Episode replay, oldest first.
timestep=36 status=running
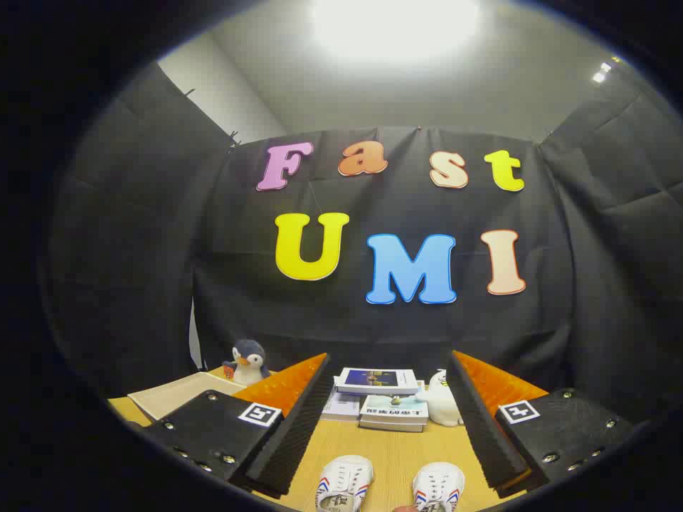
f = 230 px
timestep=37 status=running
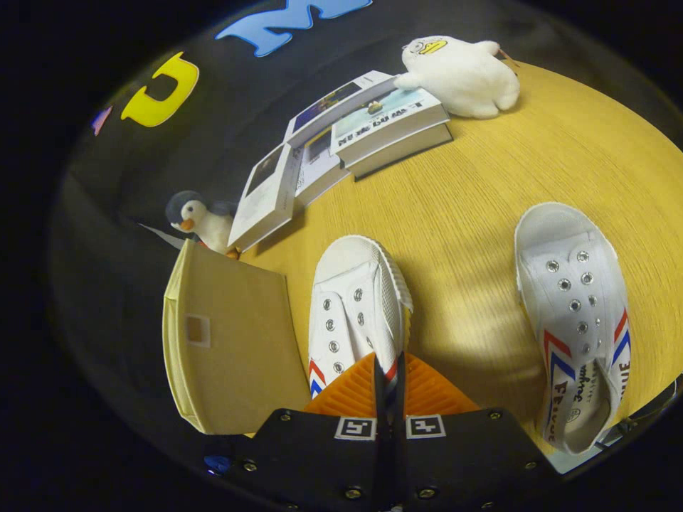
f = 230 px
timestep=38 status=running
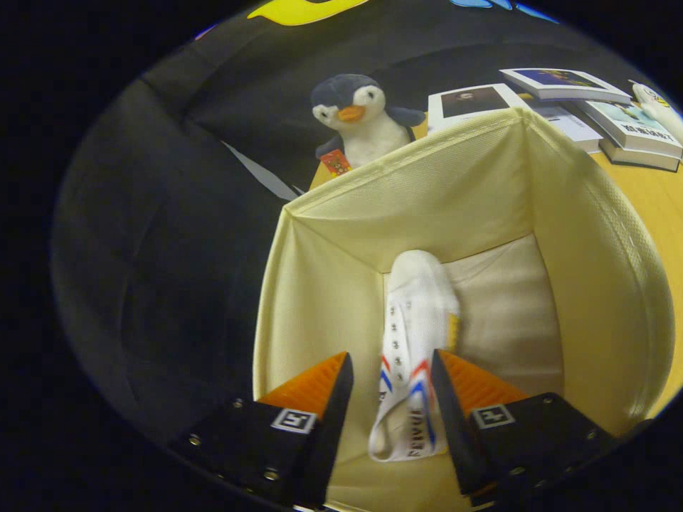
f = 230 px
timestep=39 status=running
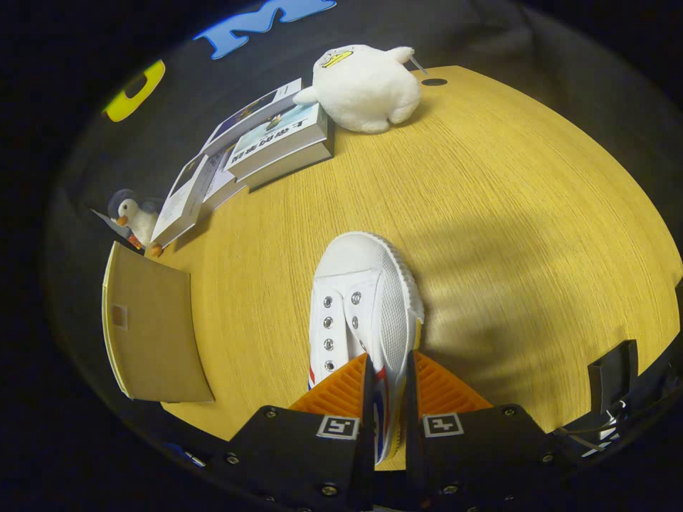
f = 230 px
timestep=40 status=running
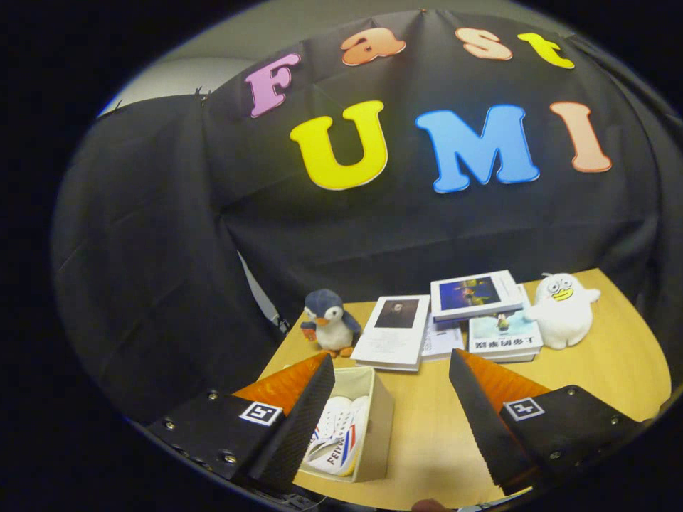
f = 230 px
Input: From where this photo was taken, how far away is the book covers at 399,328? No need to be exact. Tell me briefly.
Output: Estimated at 57 cm.
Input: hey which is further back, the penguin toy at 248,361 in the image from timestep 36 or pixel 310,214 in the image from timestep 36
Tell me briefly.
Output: Pixel 310,214 in the image from timestep 36 is the farther one.
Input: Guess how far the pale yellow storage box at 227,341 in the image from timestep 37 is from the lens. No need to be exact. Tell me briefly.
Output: Roughly 23 cm.
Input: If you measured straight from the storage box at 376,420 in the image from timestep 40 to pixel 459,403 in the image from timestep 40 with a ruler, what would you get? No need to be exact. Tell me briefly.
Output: Just about 19 cm.
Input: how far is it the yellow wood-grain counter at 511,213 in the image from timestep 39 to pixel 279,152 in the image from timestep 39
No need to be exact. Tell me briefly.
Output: Roughly 31 cm in a straight line.
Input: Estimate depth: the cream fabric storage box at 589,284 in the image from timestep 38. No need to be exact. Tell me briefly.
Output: Looks like 8 cm.
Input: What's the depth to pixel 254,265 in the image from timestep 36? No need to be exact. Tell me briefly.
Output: The depth is 105 cm.
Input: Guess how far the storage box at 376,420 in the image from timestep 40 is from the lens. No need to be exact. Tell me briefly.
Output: It's roughly 30 cm from the lens.
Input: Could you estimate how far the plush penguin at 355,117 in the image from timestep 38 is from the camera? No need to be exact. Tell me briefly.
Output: 25 cm from the camera.
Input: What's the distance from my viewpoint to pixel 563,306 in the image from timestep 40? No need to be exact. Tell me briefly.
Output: It's roughly 32 cm from the lens.
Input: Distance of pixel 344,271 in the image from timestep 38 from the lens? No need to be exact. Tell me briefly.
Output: Maybe 22 cm.
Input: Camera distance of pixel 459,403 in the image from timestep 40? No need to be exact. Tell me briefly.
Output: 35 cm.
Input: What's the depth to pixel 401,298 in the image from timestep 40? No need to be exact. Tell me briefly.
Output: 69 cm, roughly.
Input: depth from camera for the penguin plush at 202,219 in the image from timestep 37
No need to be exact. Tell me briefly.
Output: I'd estimate 45 cm.
